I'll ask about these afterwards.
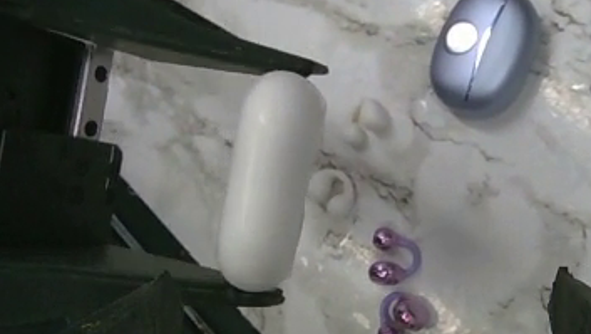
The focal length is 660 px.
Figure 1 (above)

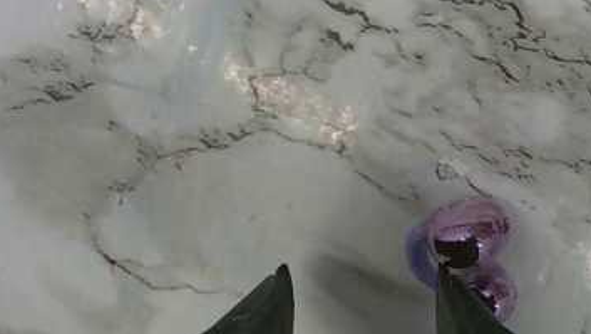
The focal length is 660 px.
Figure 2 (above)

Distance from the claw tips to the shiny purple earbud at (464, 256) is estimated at 2.4 cm.
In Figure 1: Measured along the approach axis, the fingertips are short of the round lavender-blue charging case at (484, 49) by 17.2 cm.
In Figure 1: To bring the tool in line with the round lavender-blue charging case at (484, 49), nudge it right.
